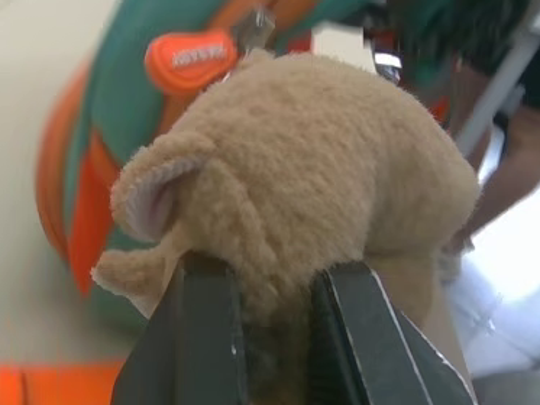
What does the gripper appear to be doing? It seems to be gripping and moving a tan plush toy.
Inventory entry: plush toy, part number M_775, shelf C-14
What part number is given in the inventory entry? M_775
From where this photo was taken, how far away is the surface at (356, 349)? approx. 0.068 metres
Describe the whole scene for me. A tan plush toy with a pinkish inner ear is held between the dark jaws of a gripper. Behind it is a blurry green and orange item with an orange tag bearing raised lettering. The background is out of focus, with a pale surface on the left and a bright, shiny area on the right.
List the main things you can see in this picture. Tan plush toy, dark gripper jaws, orange tag, green and orange item
